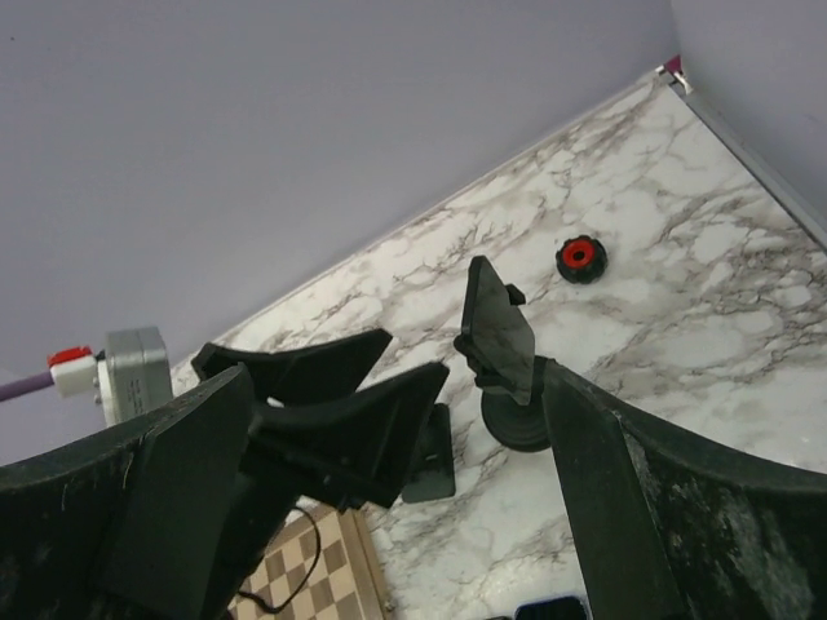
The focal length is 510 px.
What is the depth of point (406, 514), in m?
0.61
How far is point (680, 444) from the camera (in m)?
0.09
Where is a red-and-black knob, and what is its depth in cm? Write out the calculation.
Pixel: (582, 257)
Endpoints: (564, 242), (599, 277)
Size in pixels = √((599 - 564)² + (277 - 242)²) = 49 px
Physical size ≈ 5.9 cm
Distance = focal length × physical size / size in pixels = 510 × 5.9 / 49 = 61.4 cm
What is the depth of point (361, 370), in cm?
35.2
